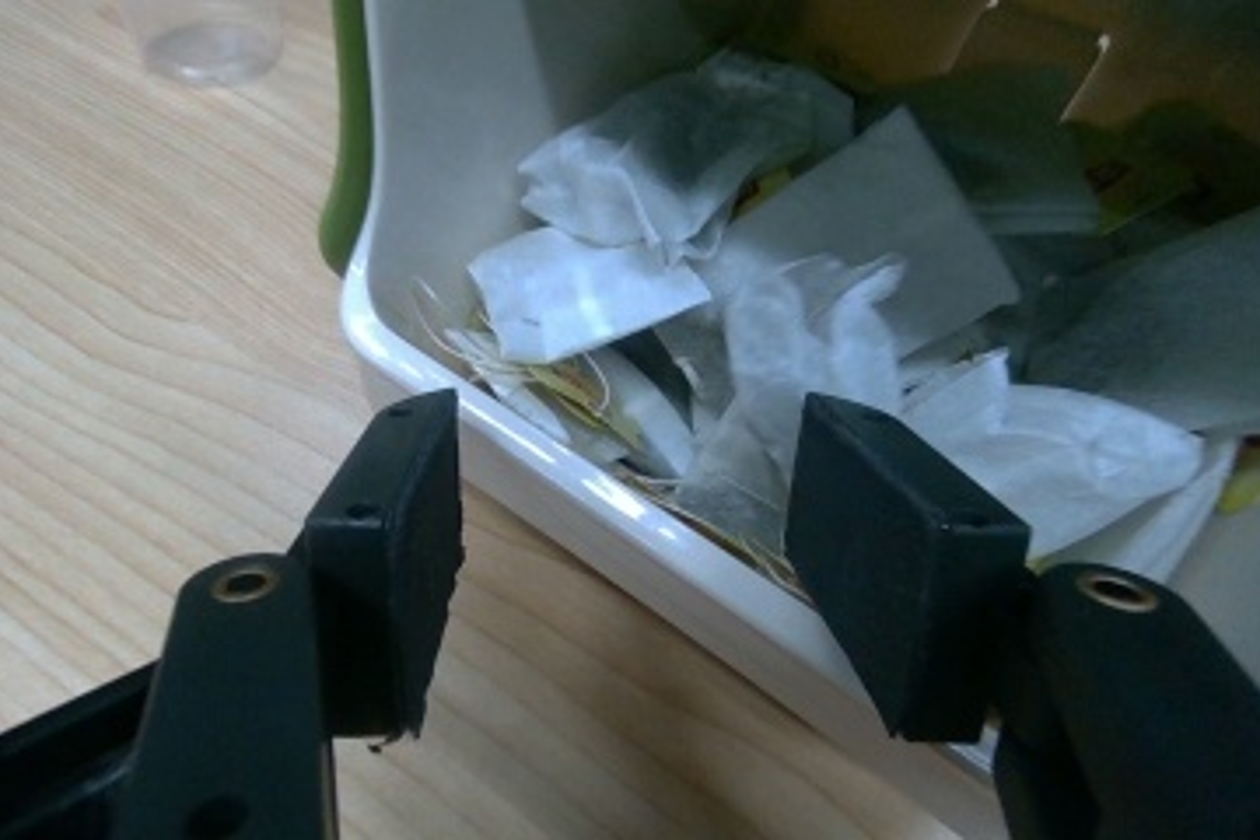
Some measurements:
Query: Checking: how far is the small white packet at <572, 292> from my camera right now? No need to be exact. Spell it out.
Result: One hundred thirty-eight millimetres.
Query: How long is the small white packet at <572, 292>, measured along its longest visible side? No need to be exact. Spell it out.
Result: Thirty-two millimetres.
